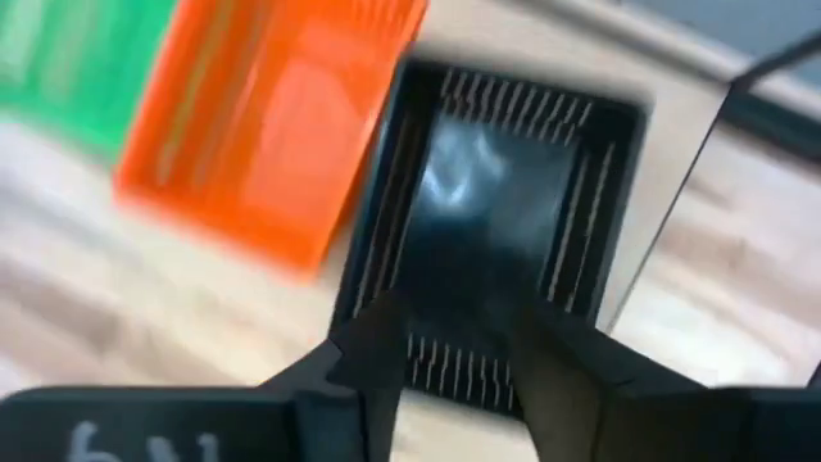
If the robot picked up the orange basket at pixel (244, 158), which horizontal direction would it need to carry it to reach the green basket at pixel (78, 44)?
(1) left
(2) right
(1)
Determine whether the orange basket at pixel (244, 158) is down or up from the black basket at pixel (426, 250) in the image.
(1) up
(2) down
(1)
Along the camera's axes, how far is it from the black basket at pixel (426, 250) to the green basket at pixel (78, 44) in each of left/right, up/down and forward/back?
(1) left 221 mm / up 131 mm / forward 1 mm
(2) right 221 mm / up 131 mm / forward 1 mm
(3) left 221 mm / down 131 mm / forward 1 mm
(4) right 221 mm / down 131 mm / forward 1 mm
(1)
Can you tell me whether moving the gripper 120 mm forward would leave its fingertips short of the orange basket at pixel (244, 158)?
(1) Yes
(2) No
(1)
